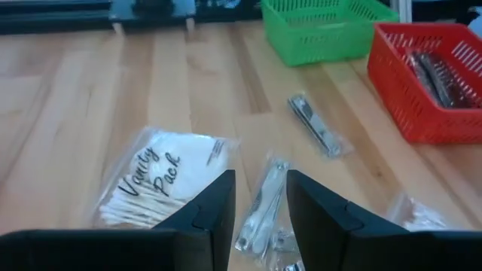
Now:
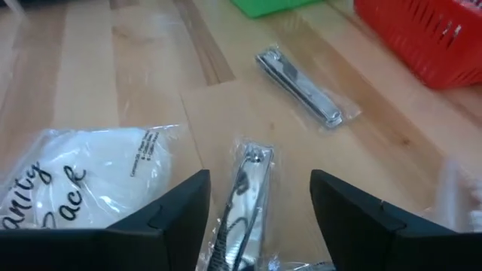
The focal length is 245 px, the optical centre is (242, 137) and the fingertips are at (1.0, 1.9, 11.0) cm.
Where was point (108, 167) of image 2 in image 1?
[192, 157]
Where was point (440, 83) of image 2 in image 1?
[413, 139]
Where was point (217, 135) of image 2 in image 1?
[255, 148]
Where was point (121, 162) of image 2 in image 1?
[201, 156]
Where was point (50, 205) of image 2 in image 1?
[158, 173]
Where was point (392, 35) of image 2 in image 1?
[388, 97]
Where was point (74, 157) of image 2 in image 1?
[172, 148]
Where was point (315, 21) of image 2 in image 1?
[335, 76]
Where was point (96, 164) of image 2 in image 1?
[185, 154]
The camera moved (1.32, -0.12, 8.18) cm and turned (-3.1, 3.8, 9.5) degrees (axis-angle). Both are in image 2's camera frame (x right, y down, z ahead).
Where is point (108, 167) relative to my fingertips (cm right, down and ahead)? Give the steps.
Same point in image 1: (192, 157)
Lens distortion: small
With the camera's turn undone = (192, 157) rotated by (3.1, -3.8, -9.5) degrees = (178, 153)
Shift in x = 178 - 108 = 70 px
Pixels from centre = 178 - 242 = -64 px
Depth = (focal length · move right - pixels from centre · move ahead) / shift = (245 · 1.32 - (-64) · 8.18) / 70 = (323.4 - (-523.52)) / 70 = 846.92 / 70 = 12.1 cm
Right of the camera = (x - centre x) · depth / focal length = (108 - 242) · 12.1 / 245 = -6.6 cm
Down from the camera = (y - centre y) · depth / focal length = (167 - 137) · 12.1 / 245 = 1.5 cm
From the fingertips = (right, down, depth) - fingertips = (-6.6, 1.5, 12.1) - (1.0, 1.9, 11.0) = (-7.6, -0.4, 1.1) cm
Is that point where the fingertips would close? no
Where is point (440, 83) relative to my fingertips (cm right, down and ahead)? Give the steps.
Same point in image 1: (413, 139)
Lens distortion: small
With the camera's turn undone = (413, 139) rotated by (3.1, -3.8, -9.5) degrees = (388, 100)
Shift in x = 388 - 440 = -52 px
Pixels from centre = 388 - 242 = 146 px
Depth = (focal length · move right - pixels from centre · move ahead) / shift = (245 · 1.32 - 146 · 8.18) / (-52) = (323.4 - 1194.28) / (-52) = -870.88 / (-52) = 16.7 cm
Right of the camera ≈ 13.7 cm
Down from the camera ≈ -3.7 cm
From the fingertips = (right, down, depth) - fingertips = (13.7, -3.7, 16.7) - (1.0, 1.9, 11.0) = (12.7, -5.6, 5.7) cm
Is that point where the fingertips would close? no
